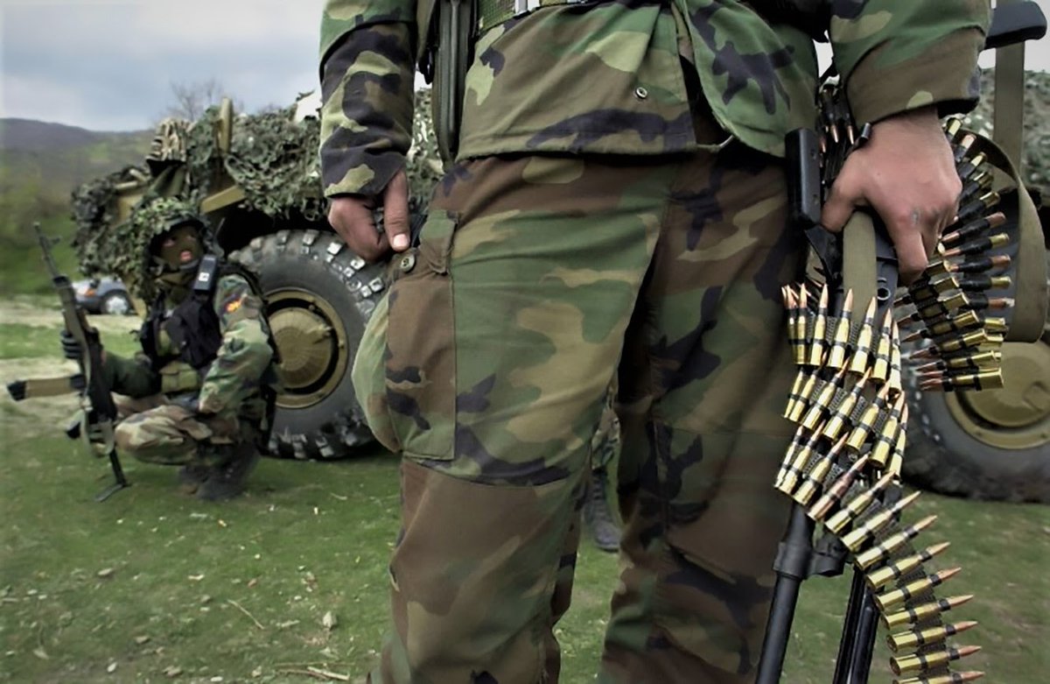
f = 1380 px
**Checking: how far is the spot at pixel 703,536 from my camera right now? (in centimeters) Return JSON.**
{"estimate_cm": 125.0}

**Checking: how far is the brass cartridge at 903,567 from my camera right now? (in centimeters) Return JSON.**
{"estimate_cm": 115.4}

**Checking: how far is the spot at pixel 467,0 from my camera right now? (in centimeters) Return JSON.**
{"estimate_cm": 124.6}

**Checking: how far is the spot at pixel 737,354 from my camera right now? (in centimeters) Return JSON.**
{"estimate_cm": 123.4}

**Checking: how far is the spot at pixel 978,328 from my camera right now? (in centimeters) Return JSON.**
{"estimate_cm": 129.7}

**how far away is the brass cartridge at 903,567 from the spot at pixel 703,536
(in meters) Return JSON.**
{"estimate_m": 0.182}

